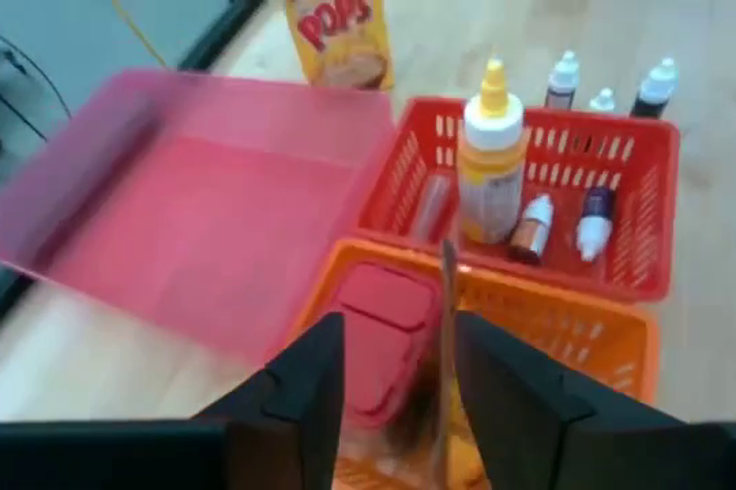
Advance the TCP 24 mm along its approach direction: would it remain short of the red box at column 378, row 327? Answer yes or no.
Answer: yes
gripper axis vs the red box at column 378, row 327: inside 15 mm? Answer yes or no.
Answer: no
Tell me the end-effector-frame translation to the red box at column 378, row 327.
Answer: 1 mm to the left, 33 mm down, 58 mm forward
